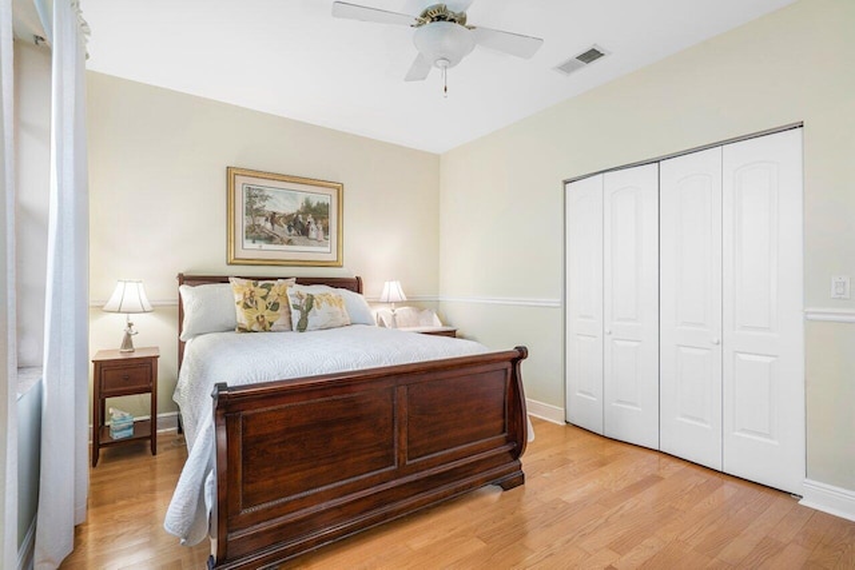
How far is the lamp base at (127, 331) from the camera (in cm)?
303.5
